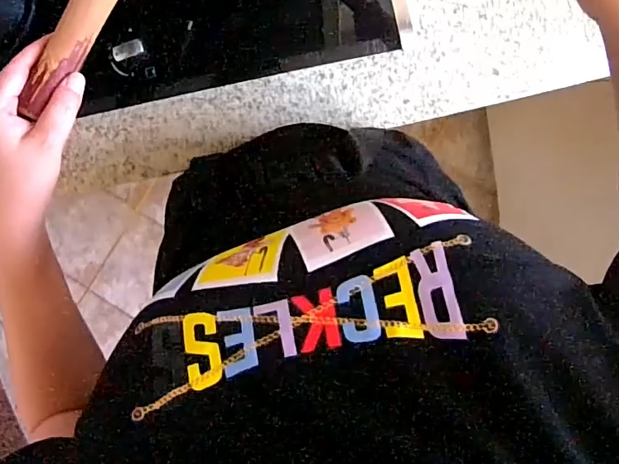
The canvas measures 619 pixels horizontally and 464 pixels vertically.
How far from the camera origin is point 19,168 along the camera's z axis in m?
0.30

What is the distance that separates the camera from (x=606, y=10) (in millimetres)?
261

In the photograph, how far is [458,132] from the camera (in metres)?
1.34

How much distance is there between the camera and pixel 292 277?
0.24 meters

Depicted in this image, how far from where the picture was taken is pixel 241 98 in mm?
549

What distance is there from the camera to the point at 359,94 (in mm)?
561

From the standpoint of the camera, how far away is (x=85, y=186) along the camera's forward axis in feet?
1.80

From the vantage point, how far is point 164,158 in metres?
0.55

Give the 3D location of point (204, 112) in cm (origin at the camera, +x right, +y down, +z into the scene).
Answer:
(-11.6, -13.2, 54.8)

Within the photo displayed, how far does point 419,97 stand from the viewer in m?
0.57
